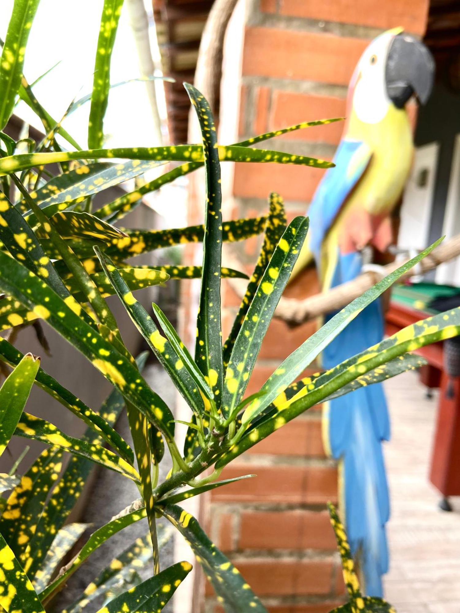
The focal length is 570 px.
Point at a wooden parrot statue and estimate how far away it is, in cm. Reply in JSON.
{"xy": [339, 260], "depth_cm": 86.2}
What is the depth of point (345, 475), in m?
0.892
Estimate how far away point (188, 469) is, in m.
0.406
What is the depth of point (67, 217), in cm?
42.8
